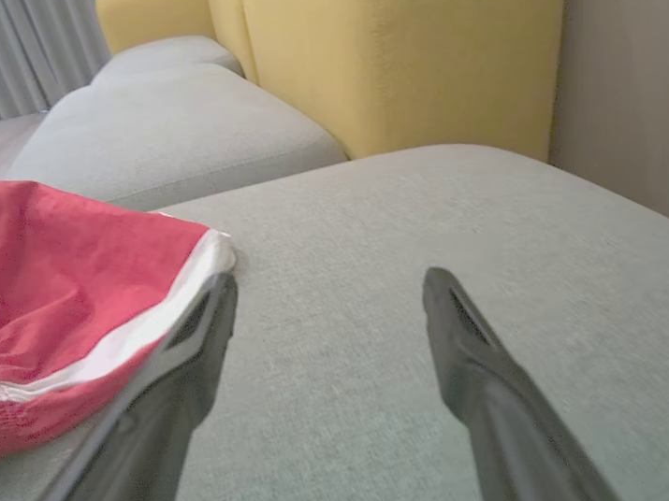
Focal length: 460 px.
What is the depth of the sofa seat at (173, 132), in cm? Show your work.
Real size: about 48.8 cm
Endpoints: (9, 174), (286, 104)
Size in pixels = sqrt((286 - 9)^2 + (174 - 104)^2) = 286 px
Depth = focal length * real size / size in pixels = 460 * 48.8 / 286 = 78.5 cm
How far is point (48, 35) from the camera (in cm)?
317.0
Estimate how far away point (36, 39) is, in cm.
316.0
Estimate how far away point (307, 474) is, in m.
0.20
